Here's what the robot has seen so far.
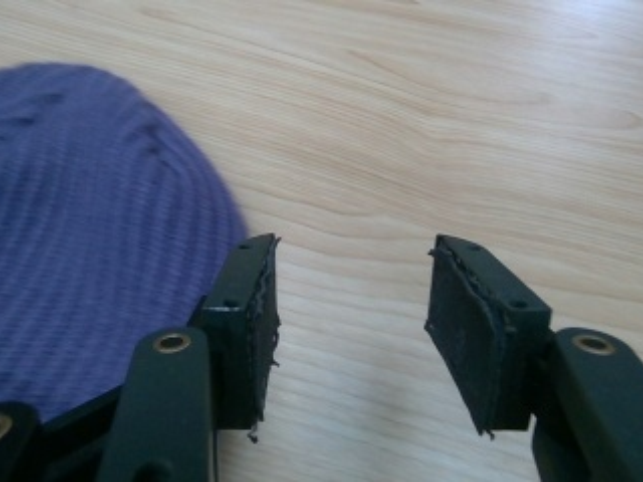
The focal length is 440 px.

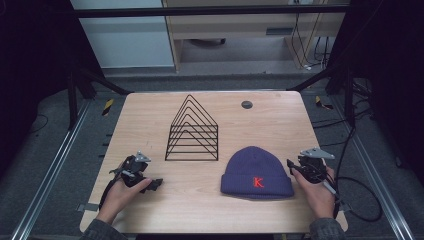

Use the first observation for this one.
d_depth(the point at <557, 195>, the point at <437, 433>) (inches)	2.0
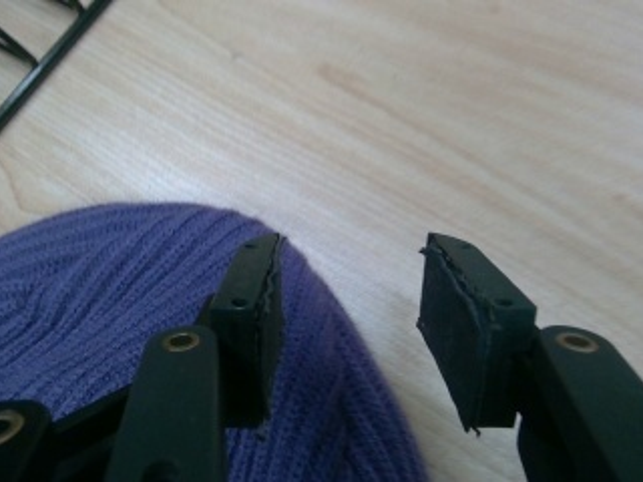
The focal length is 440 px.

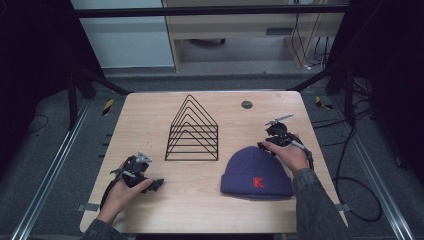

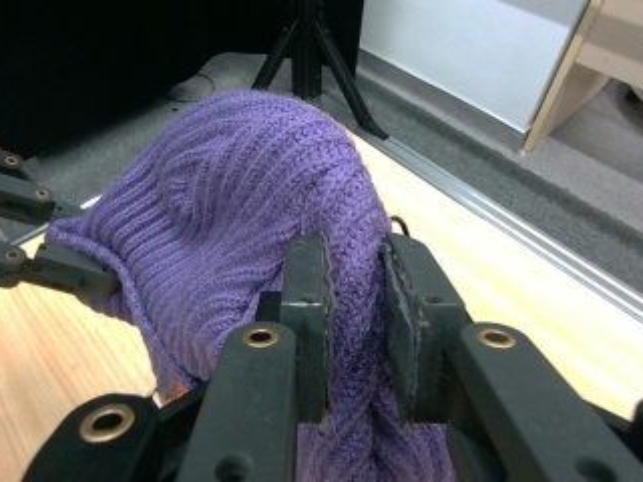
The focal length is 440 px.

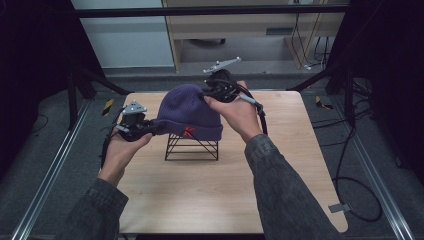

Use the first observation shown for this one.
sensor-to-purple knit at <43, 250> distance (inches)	5.9
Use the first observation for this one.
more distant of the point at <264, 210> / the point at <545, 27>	point at <545, 27>
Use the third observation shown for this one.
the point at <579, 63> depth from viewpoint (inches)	6.5
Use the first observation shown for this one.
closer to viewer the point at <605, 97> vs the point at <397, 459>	point at <397, 459>
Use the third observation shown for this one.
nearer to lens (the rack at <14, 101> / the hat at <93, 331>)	hat
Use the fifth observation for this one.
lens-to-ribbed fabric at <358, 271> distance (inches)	4.1
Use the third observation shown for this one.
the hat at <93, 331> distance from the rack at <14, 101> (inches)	4.5
